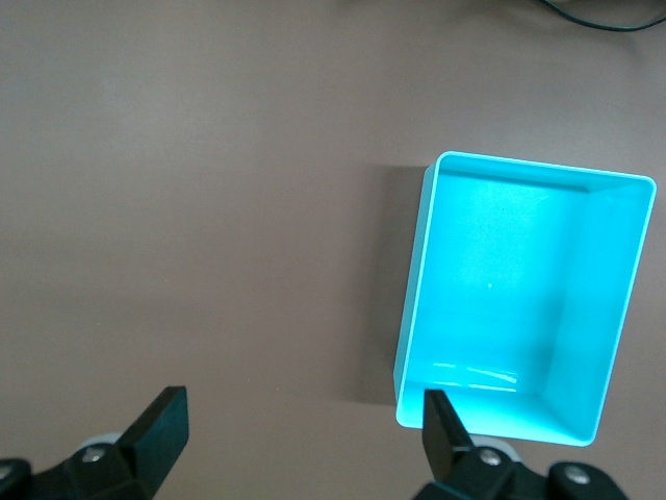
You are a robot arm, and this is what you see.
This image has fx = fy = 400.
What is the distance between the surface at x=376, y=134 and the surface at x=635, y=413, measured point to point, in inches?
21.4 inches

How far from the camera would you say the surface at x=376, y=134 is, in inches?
20.5 inches

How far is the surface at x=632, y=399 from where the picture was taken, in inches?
22.6 inches

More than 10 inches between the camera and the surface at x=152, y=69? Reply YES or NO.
YES

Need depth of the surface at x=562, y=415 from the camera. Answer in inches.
19.9 inches

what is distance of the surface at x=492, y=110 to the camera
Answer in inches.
20.3 inches

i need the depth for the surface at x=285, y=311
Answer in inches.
22.0 inches

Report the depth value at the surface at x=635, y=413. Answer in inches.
22.7 inches

